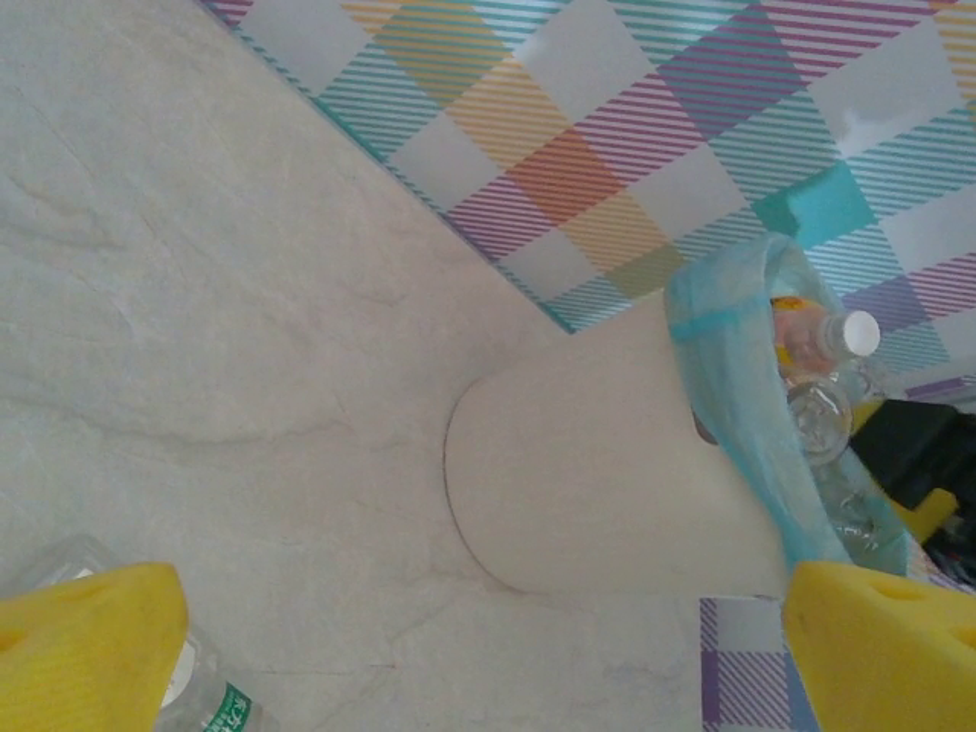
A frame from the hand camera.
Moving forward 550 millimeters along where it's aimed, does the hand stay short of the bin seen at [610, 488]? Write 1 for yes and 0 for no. 0
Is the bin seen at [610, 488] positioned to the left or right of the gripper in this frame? Right.
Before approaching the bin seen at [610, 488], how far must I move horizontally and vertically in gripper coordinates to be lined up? Right: 90 millimeters, down: 184 millimeters.
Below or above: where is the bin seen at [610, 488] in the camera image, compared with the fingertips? Above.
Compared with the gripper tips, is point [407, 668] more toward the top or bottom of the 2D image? Bottom.
